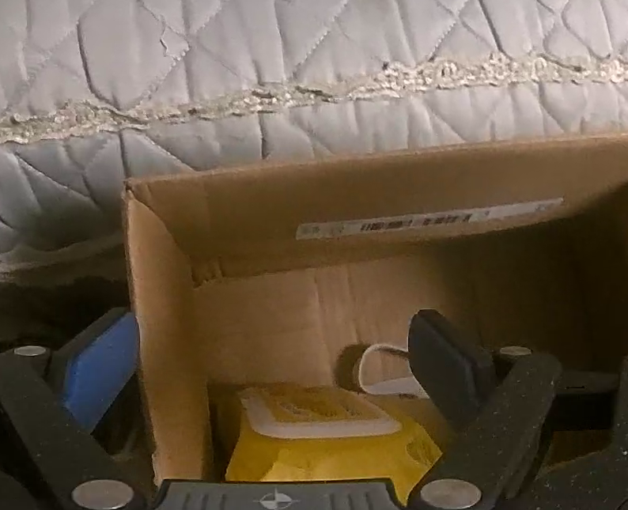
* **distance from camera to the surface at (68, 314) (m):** 0.306
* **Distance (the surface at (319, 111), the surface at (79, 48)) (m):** 0.104
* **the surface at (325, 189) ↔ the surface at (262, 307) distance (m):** 0.137
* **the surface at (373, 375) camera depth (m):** 0.328
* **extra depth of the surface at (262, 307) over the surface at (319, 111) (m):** 0.087
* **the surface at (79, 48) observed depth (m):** 0.216
